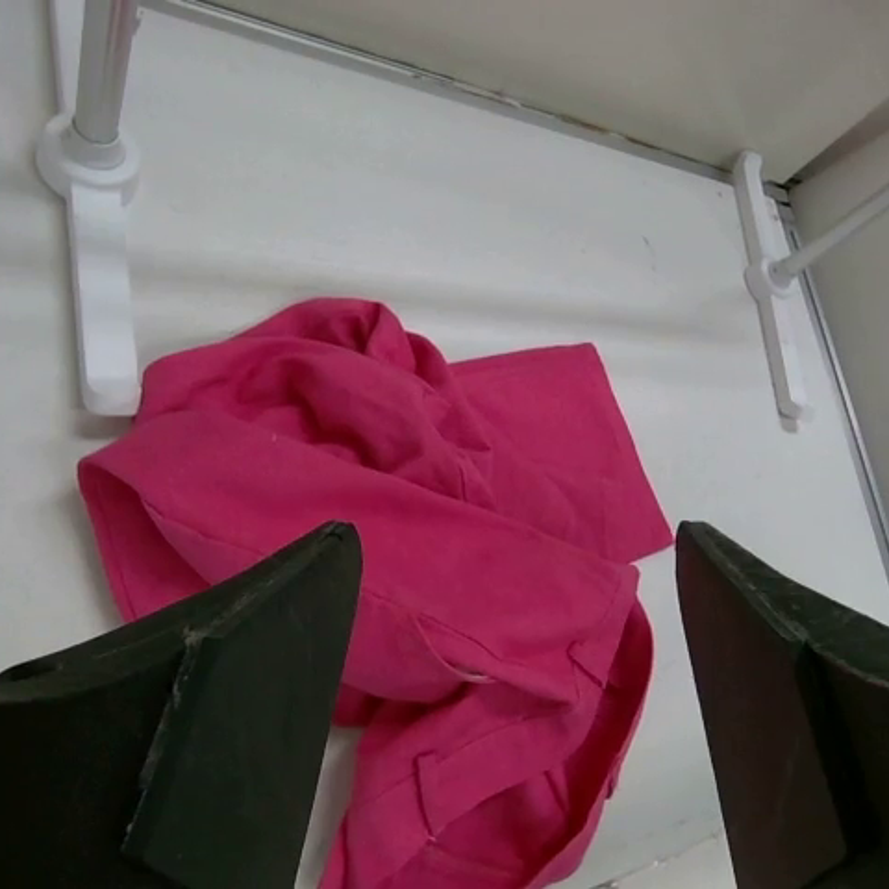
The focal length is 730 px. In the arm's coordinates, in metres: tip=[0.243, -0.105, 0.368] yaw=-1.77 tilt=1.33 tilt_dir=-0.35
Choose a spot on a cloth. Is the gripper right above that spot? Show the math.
Cloth: at (488, 476)
Where the gripper would land: (222, 680)
Offset right in the image ~ 0.160 m
Offset up in the image ~ 0.153 m
Image right, in the arm's axes = (cos(yaw), sin(yaw)) = (cos(-1.77), sin(-1.77)) = (-0.198, -0.980)
Image up, in the arm's axes = (-sin(yaw), cos(yaw)) = (0.980, -0.198)
Move = offset right * image right + offset up * image up = 0.160 * (-0.198, -0.980) + 0.153 * (0.980, -0.198) = (0.118, -0.187) m
Target = tip + move = (0.243, -0.105) + (0.118, -0.187) = (0.361, -0.292) m
Length of the move = sqrt(0.118**2 + (-0.187)**2) = 0.221 m
Lined up (within 0.02 m)? 0.221 >= 0.02, so no
